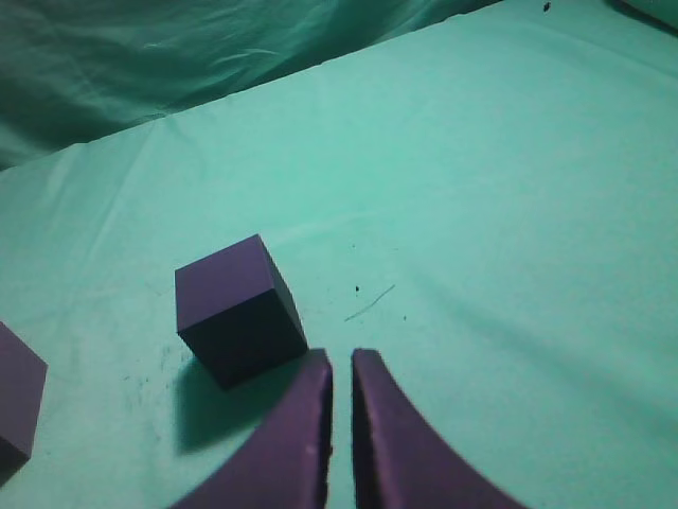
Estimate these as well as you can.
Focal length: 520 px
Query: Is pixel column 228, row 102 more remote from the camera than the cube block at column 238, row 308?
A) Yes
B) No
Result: A
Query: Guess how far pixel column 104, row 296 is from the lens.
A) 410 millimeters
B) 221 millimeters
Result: A
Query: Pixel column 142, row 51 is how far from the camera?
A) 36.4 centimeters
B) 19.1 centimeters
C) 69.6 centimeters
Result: C
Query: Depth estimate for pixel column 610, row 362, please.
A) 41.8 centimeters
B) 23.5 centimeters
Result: B
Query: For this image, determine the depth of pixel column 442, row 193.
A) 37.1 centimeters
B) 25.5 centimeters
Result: A
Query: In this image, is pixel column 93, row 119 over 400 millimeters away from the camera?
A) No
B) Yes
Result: B
